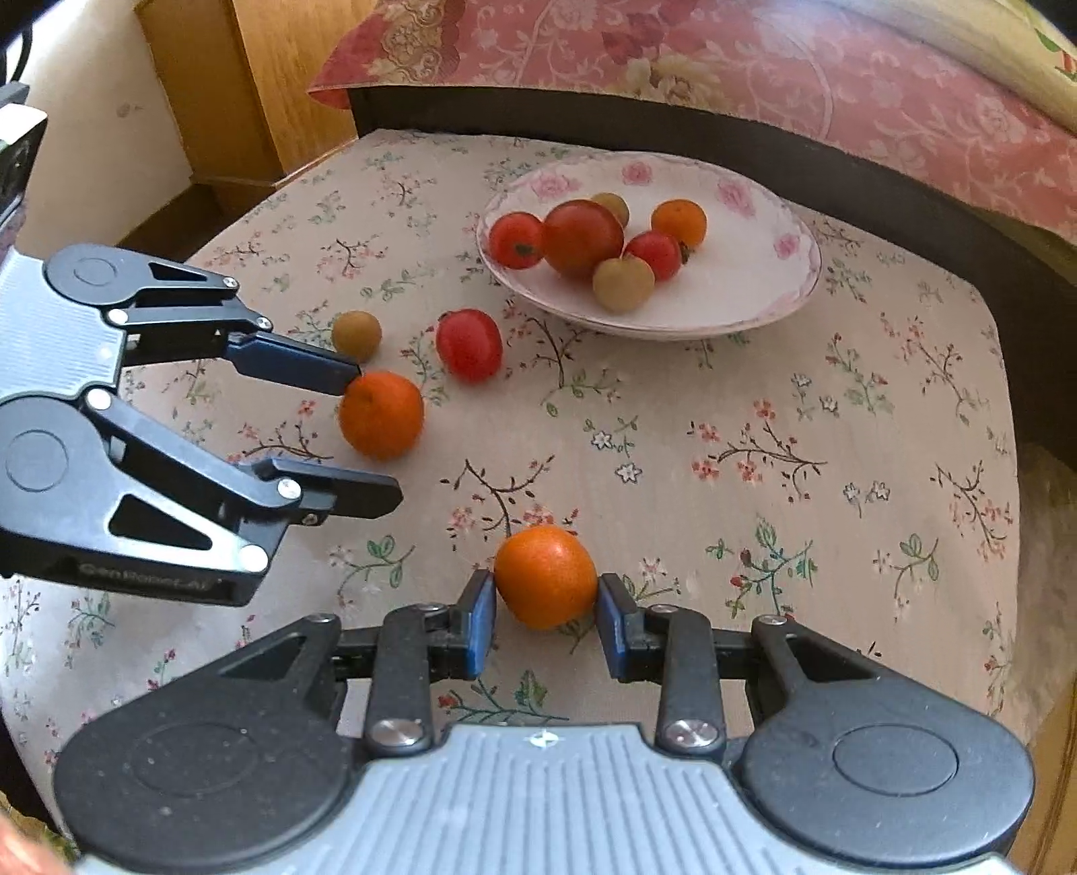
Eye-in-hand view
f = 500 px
How much jaw opening does the red tomato at (469, 338) require (mm)? A rough figure will do.
29 mm
How far from the camera would you say the red tomato at (469, 338) is (mm)? A rough figure will do.
213 mm
What's the spatial distance between the tan round fruit at (357, 332) and the red tomato at (469, 338) (mm)? A rough figure will do.
62 mm
Compute the depth of the floral cloth at (820, 466) in camera coordinates. (in mm) A rough figure will do.
190 mm
